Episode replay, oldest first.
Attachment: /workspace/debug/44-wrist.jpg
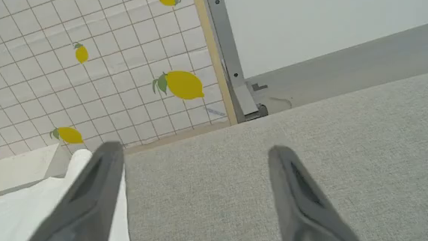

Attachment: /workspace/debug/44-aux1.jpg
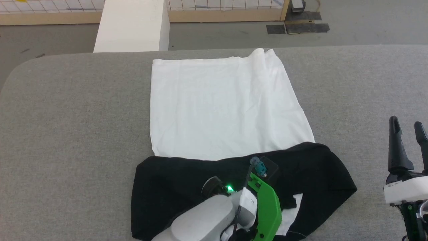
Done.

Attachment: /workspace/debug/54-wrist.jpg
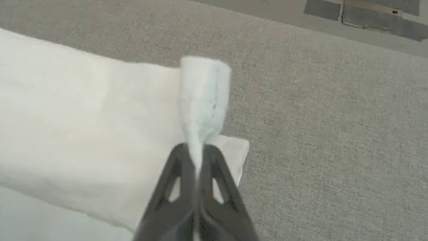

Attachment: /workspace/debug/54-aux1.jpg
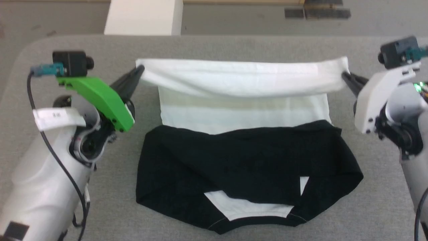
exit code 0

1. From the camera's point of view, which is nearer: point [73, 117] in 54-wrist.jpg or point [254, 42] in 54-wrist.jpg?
point [73, 117] in 54-wrist.jpg
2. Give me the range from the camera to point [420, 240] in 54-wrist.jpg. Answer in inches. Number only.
8.6
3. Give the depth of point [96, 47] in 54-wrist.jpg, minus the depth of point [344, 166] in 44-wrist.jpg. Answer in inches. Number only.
-2.0
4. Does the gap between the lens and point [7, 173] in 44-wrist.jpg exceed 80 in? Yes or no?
no
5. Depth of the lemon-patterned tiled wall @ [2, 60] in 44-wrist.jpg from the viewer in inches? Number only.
33.1
